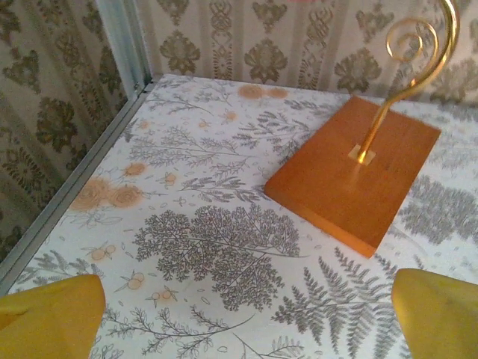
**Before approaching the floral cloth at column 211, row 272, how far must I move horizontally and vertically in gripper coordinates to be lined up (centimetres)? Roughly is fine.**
Shift 3 cm to the left and 11 cm down.

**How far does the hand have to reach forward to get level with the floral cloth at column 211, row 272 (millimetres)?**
Roughly 126 mm ahead of the tips.

